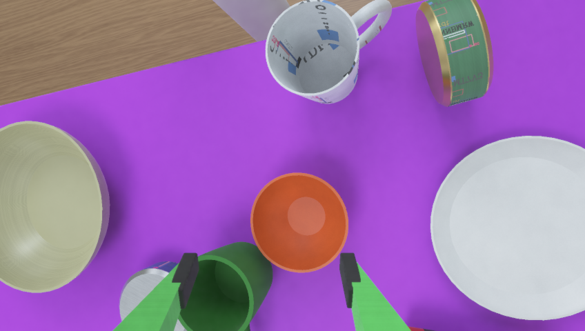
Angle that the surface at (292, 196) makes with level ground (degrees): 41
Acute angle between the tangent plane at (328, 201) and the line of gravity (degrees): 43
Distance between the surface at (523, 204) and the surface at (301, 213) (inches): 7.8
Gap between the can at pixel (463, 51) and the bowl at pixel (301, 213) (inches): 4.4
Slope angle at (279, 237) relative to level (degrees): 50
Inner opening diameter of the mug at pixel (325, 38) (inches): 2.7
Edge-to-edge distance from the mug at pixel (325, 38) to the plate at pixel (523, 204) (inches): 4.5
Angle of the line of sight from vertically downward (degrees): 14
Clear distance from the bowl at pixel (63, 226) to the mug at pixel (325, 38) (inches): 8.5
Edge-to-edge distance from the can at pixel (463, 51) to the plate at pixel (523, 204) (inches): 1.7
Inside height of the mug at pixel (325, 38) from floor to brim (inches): 3.3
